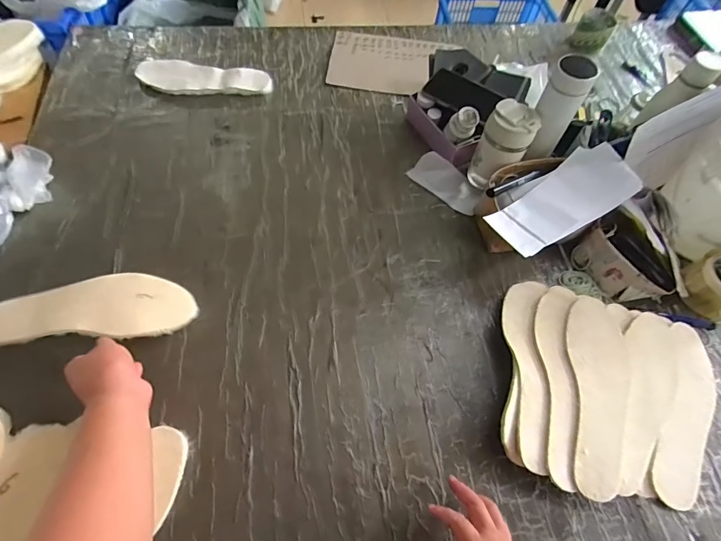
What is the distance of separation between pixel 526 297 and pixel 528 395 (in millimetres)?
161

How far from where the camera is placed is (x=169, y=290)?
1.926 feet

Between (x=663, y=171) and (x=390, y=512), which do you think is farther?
(x=663, y=171)

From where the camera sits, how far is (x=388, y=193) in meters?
0.755

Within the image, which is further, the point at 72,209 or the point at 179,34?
the point at 179,34

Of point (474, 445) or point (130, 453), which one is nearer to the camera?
point (130, 453)

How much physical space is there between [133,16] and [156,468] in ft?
3.849

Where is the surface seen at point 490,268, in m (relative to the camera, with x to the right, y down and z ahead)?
(0.224, -0.004, 0.688)

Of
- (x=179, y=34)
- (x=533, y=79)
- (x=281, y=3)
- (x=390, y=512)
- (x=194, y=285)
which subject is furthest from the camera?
(x=281, y=3)

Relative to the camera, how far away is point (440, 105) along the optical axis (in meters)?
0.767

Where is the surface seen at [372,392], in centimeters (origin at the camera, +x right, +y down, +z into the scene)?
(1.8, 17.5, 57.2)

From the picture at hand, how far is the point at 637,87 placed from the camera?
0.915 metres

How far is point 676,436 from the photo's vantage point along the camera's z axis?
554mm

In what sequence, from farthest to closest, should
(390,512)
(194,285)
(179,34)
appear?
(179,34) > (194,285) > (390,512)

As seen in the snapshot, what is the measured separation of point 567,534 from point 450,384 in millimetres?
223

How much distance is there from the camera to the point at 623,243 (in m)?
0.671

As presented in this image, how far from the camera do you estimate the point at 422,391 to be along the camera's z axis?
1.899ft

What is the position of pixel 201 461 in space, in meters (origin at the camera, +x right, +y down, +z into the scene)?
(-0.204, 0.245, 0.510)

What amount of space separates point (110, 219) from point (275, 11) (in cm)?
196.8

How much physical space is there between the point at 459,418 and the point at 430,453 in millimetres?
64

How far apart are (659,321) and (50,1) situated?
139.2cm

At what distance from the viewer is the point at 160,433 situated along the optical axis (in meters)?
0.500

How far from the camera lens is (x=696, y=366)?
597 millimetres
